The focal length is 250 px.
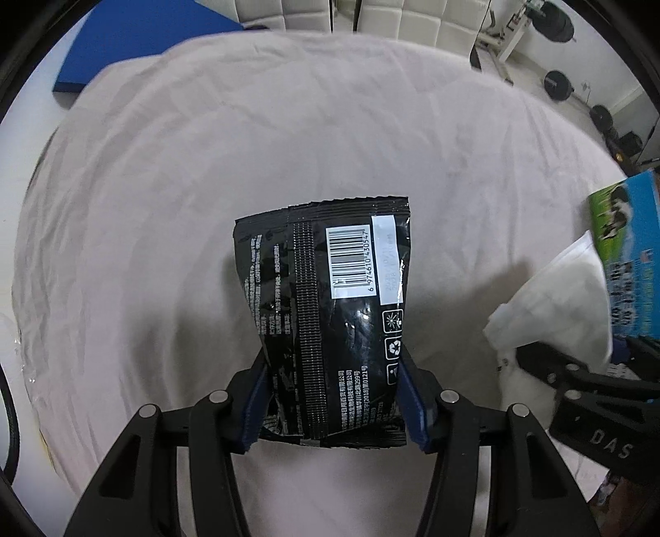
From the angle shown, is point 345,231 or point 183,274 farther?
point 183,274

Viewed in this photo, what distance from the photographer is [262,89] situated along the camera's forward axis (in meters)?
0.20

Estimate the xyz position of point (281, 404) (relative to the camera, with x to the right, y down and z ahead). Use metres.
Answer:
(-0.021, 0.051, 0.093)

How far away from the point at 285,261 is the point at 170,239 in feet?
0.53

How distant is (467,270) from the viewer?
194 mm

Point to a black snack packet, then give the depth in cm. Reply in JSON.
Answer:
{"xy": [330, 298], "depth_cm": 9.2}

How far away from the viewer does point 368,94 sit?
0.671 ft

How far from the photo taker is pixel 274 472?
0.586 ft

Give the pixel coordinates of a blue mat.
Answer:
(136, 46)

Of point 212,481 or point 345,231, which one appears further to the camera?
point 345,231

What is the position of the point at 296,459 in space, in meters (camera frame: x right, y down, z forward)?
(-0.032, 0.158, 0.180)

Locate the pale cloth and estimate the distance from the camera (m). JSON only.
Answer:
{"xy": [206, 165], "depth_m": 0.195}

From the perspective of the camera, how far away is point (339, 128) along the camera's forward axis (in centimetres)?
20.1

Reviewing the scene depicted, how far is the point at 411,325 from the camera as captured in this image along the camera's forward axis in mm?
190

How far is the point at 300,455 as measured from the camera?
0.593ft

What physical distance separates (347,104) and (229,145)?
118 mm

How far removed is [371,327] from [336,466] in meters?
0.17

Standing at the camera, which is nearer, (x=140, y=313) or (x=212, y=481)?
(x=212, y=481)

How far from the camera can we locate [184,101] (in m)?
0.20

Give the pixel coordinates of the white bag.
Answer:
(553, 306)

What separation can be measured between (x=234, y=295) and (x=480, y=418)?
181mm
